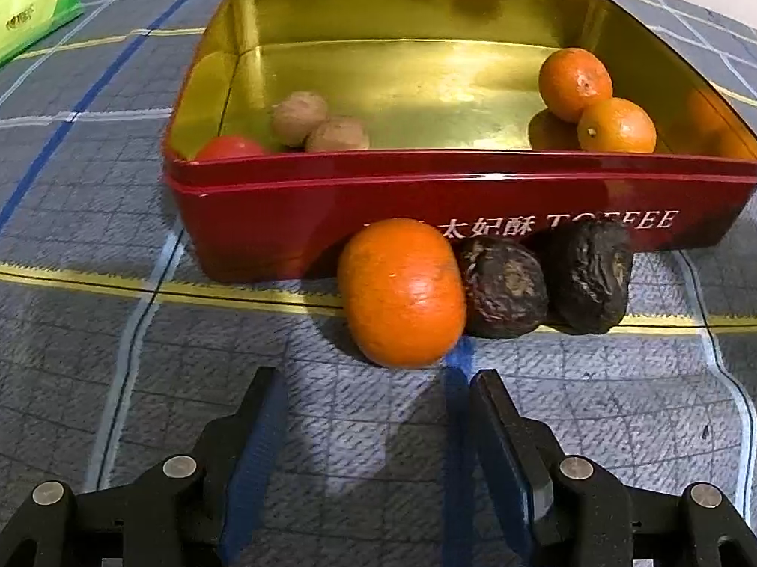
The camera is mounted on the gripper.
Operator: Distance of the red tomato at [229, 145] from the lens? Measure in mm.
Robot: 151 millimeters
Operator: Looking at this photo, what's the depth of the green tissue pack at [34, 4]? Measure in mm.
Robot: 278 millimeters
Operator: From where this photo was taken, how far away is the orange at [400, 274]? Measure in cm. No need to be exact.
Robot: 11 centimeters
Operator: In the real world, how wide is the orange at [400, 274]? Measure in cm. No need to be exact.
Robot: 3 centimeters
